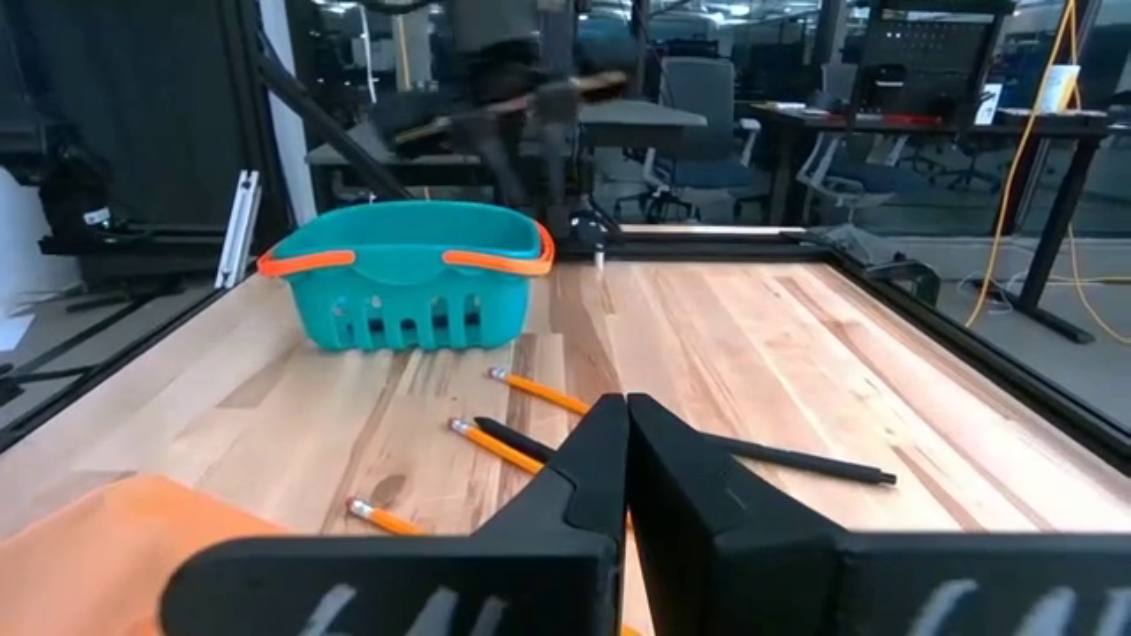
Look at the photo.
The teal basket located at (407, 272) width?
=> 200 mm
